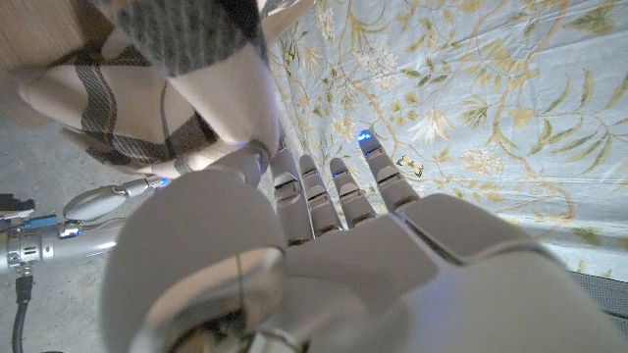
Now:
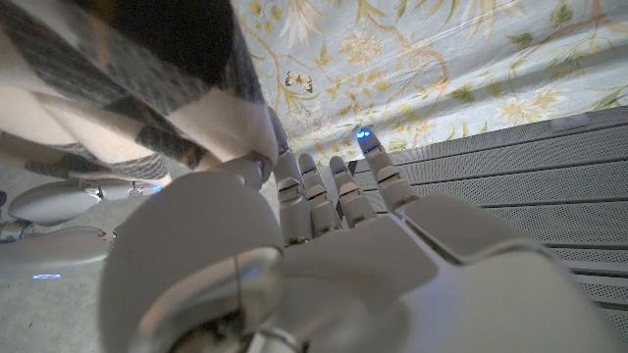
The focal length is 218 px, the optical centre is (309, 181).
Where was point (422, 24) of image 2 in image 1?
[555, 165]
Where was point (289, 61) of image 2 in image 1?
[408, 149]
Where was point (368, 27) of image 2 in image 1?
[496, 150]
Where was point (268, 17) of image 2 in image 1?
[403, 115]
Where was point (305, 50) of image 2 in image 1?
[427, 146]
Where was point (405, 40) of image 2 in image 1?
[532, 172]
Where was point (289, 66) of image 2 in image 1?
[407, 152]
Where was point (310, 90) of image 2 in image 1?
[419, 175]
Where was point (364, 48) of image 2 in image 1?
[486, 163]
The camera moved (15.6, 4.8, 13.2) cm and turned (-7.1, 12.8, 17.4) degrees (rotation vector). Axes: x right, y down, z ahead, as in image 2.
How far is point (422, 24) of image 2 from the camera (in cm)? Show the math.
In image 1: (555, 165)
Lens distortion: small, but non-square pixels can throw off triangulation
Estimated depth ≈ 43.2 cm
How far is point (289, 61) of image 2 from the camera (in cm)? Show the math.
In image 1: (408, 149)
Lens distortion: small, but non-square pixels can throw off triangulation
Estimated depth ≈ 58.4 cm
